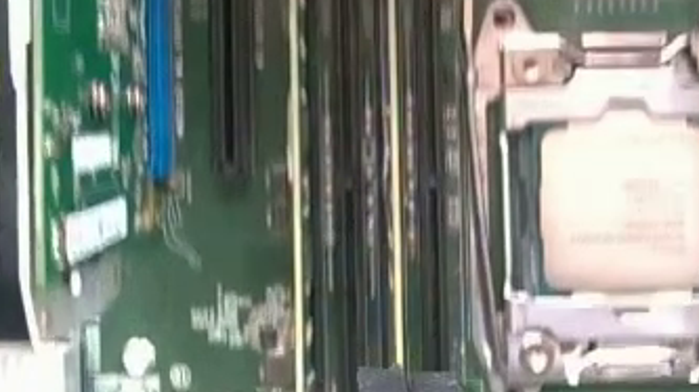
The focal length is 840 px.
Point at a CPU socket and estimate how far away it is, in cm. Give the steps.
Location: (630, 204)
Edges: (626, 33), (635, 380)
Size in the image = sqrt((635 - 626)^2 + (380 - 33)^2) = 347 px
True size: about 8.4 cm
Distance from the camera = focal length * true size / size in the image = 840 * 8.4 / 347 = 20.3 cm
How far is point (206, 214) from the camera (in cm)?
20.9
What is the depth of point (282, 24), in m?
0.21
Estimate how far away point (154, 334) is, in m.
0.21
